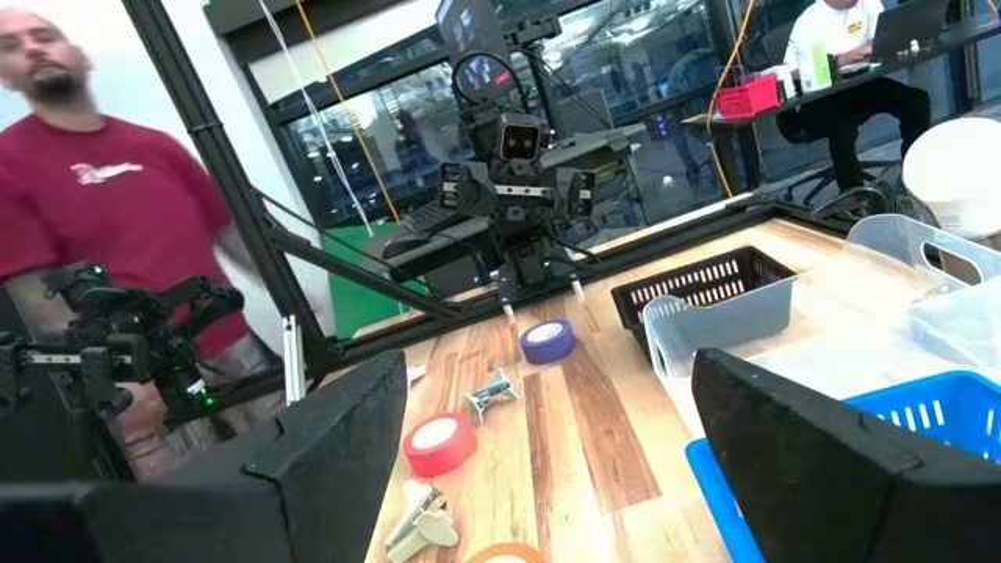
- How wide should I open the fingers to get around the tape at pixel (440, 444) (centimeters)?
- around 6 cm
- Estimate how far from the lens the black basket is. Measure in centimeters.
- around 54 cm
